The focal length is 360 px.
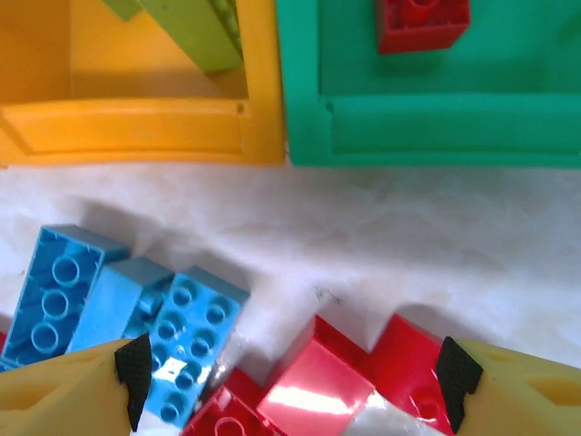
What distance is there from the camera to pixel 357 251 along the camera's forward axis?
0.541ft

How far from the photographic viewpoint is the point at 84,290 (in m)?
0.16

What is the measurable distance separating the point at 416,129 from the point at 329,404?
0.351 ft

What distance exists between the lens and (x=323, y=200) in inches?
6.52

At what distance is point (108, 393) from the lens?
0.246 feet

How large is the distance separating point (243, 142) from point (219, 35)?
0.146ft

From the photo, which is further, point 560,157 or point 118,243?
point 118,243

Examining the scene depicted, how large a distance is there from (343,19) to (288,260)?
0.364 ft

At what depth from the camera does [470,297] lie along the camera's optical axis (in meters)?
0.16

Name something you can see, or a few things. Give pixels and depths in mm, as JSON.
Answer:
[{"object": "red lego", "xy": [422, 22], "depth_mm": 136}]

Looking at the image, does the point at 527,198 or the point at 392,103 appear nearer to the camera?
the point at 392,103

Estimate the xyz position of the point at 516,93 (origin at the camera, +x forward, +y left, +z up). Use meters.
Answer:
(0.153, -0.097, 0.056)

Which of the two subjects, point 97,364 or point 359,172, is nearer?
point 97,364

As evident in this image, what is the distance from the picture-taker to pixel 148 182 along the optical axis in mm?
174

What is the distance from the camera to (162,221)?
0.569 ft

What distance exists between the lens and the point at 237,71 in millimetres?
164

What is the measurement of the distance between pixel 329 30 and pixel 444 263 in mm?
117

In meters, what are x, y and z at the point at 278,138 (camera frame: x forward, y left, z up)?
(0.126, 0.004, 0.029)
